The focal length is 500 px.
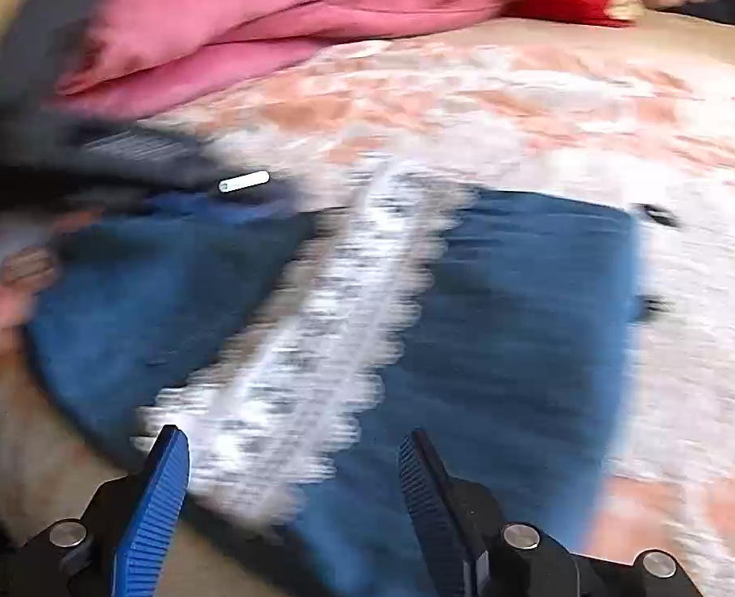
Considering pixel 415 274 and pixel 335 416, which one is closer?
pixel 335 416

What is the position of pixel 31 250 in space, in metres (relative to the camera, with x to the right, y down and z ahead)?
(-0.122, -0.019, 0.151)

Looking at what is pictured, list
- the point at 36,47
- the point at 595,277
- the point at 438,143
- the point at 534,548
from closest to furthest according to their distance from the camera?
the point at 534,548, the point at 36,47, the point at 595,277, the point at 438,143

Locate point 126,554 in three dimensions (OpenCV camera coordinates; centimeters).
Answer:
(-3.9, 4.3, 6.7)

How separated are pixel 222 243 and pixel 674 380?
0.254 m

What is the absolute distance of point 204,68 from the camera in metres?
0.645

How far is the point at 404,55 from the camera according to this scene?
0.596m

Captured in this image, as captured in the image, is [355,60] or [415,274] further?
[355,60]

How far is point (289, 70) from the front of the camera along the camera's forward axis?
2.132 ft

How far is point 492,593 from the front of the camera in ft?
0.222

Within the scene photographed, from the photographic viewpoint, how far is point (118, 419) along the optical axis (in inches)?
8.17

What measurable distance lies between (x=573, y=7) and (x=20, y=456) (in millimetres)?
1167

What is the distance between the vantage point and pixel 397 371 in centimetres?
20.6

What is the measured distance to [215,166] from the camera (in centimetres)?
15.2

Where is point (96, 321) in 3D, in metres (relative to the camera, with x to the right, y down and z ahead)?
(-0.148, 0.012, 0.242)

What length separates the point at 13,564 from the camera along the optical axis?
2.18 inches

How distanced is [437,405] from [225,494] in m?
0.090

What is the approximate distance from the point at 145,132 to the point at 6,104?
4.9 cm

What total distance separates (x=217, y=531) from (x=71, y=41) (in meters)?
0.189

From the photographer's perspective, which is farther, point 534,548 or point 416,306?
point 416,306

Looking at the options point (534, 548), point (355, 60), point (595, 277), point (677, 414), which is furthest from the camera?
point (355, 60)

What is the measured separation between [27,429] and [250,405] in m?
0.155

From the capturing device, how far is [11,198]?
0.424 feet
